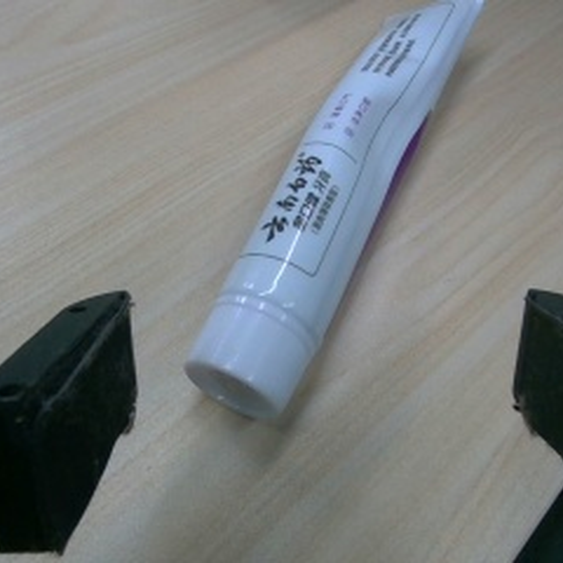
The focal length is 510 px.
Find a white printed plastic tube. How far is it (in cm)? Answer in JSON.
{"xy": [259, 338], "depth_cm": 11.7}
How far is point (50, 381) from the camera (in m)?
0.063
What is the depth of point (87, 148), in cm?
18.3
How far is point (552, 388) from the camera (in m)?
0.086
